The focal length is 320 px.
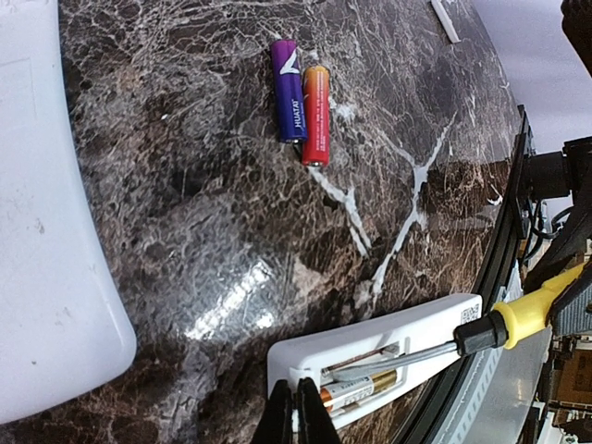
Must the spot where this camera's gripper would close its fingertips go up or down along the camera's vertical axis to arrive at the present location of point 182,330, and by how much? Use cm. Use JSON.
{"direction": "up", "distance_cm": 2.1}

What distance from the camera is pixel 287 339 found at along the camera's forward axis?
4.49 inches

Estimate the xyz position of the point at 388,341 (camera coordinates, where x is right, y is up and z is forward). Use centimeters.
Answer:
(4.0, -4.7, 11.7)

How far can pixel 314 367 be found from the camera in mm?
95

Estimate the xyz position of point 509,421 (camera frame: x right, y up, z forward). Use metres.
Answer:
(0.331, -0.297, 0.330)

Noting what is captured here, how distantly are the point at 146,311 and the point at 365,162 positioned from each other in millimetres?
115

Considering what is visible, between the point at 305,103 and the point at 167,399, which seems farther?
the point at 305,103

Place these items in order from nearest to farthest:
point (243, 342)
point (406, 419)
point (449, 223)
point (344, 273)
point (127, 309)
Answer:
point (127, 309) < point (243, 342) < point (344, 273) < point (406, 419) < point (449, 223)

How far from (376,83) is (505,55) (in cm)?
46.1

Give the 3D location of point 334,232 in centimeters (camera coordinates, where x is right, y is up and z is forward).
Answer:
(1.9, -0.4, 13.1)

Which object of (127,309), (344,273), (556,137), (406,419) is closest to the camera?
(127,309)

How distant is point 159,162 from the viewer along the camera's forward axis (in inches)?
3.57

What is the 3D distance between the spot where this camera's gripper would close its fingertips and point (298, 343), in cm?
1.8

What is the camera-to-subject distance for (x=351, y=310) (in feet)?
0.444

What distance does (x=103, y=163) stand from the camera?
0.263ft

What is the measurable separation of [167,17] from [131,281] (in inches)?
3.61

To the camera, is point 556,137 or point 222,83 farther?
point 556,137

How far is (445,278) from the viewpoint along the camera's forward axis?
0.624 feet

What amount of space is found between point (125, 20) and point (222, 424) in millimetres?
144

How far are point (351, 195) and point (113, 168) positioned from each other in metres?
0.098

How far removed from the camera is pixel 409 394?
0.162 meters

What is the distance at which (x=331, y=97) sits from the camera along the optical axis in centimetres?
13.7

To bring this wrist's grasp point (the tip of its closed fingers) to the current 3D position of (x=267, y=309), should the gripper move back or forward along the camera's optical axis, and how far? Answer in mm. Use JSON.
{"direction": "forward", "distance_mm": 18}

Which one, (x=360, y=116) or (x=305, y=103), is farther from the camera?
(x=360, y=116)

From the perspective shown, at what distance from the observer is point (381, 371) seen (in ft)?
0.388

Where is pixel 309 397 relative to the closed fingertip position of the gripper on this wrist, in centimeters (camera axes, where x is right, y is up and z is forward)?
(0.3, 0.7, -1.5)
